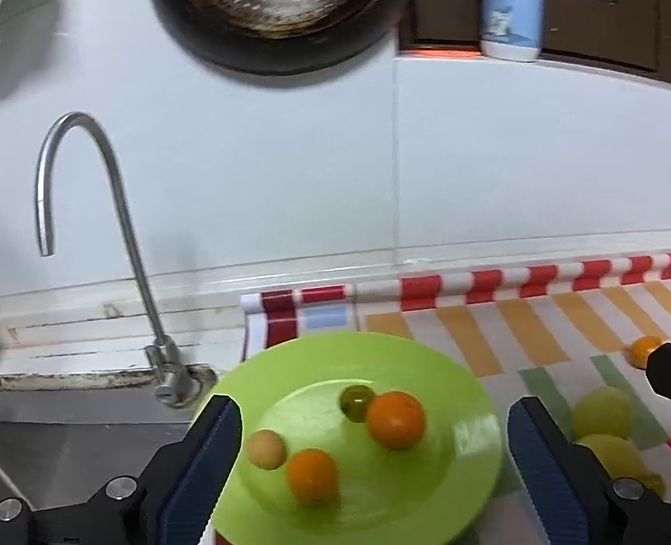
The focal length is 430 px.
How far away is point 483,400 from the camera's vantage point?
0.29 meters

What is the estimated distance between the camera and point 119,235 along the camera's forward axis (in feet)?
1.29

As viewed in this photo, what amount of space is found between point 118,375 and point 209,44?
12.42 inches

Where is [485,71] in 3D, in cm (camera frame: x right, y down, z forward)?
(13.2, -18.4, 34.5)

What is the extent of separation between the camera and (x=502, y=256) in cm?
43.7

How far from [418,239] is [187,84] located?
26.4cm

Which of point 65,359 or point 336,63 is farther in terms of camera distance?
point 65,359

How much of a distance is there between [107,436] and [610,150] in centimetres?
57.6

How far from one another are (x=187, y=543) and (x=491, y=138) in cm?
39.8

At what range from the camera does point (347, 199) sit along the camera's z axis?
398 millimetres

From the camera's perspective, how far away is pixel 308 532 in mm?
221

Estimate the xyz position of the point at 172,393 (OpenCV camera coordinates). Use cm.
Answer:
(-13.5, 9.7, 32.6)

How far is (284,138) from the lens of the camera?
366 mm

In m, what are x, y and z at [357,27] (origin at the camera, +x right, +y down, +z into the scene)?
(0.014, -0.190, 0.296)

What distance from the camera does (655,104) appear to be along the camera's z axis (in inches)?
14.16

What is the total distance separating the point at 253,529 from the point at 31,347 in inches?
14.85

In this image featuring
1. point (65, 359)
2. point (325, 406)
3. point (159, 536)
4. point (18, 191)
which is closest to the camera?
point (159, 536)

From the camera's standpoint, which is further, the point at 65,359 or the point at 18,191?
the point at 65,359

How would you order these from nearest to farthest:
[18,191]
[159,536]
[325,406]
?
[159,536] < [325,406] < [18,191]

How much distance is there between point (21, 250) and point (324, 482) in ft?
1.32

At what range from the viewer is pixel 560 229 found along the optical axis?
428mm

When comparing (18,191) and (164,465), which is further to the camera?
(18,191)

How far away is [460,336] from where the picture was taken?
38.9 centimetres
